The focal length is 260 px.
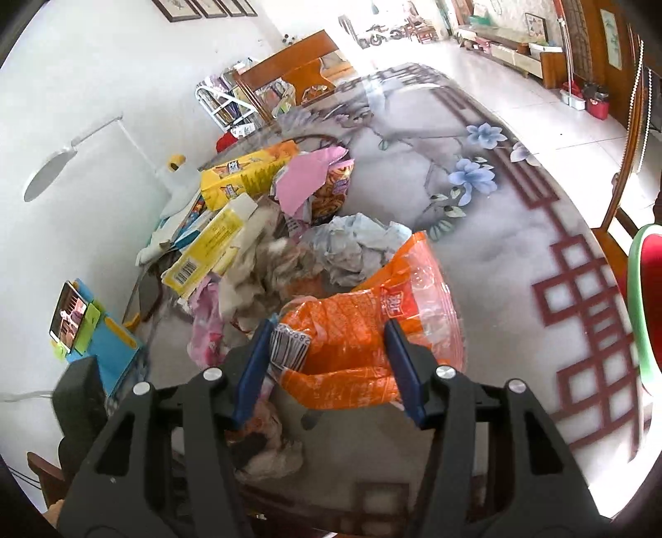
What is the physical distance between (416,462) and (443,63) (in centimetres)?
209.7

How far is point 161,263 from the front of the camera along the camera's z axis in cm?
51.6

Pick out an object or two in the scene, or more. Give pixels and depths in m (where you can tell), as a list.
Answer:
- yellow box (215, 253): 0.244 m
- blue stand (87, 323)
- round table (476, 257): 0.190 m
- orange snack bag (372, 315): 0.110 m

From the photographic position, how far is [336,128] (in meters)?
0.447

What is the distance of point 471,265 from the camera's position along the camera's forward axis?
0.619ft

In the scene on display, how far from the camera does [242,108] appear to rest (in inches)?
40.26

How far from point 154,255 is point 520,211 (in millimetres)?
648

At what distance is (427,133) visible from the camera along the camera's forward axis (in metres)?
0.314

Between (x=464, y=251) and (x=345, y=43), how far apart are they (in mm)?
704

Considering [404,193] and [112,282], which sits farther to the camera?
[112,282]

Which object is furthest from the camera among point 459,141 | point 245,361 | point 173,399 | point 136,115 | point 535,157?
point 136,115

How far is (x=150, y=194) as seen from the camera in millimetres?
677

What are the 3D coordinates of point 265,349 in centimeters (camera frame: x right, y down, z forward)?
(-2.6, 3.6, 9.7)

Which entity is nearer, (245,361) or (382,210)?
(245,361)

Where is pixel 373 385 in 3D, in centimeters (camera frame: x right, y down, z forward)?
(1.9, 5.2, 9.6)

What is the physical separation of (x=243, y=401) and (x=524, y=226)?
0.792ft

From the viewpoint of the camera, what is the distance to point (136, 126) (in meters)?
0.636

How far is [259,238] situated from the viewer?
229mm
